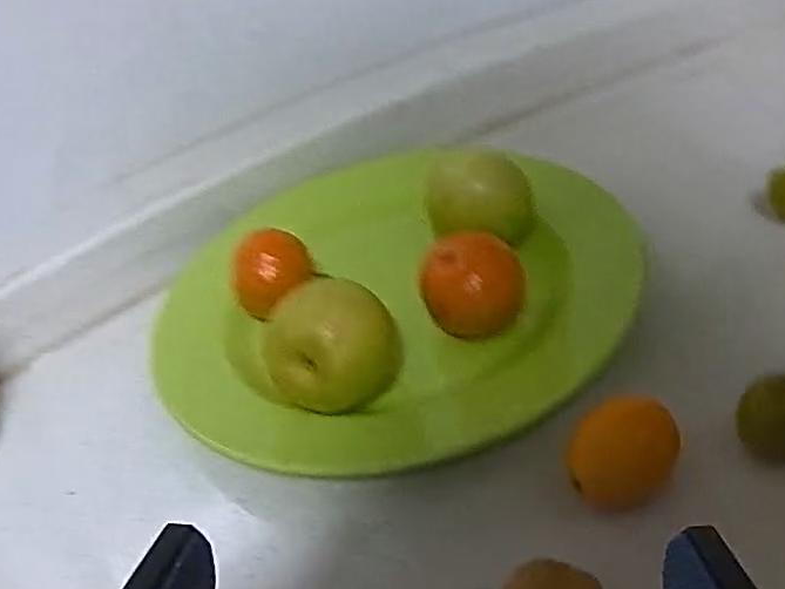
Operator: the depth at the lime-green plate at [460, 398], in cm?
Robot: 25.7 cm
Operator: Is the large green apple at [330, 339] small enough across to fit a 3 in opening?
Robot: yes
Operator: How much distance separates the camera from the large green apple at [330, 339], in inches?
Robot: 9.7 in
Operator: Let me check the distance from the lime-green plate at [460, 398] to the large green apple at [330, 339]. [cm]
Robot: 5.1 cm
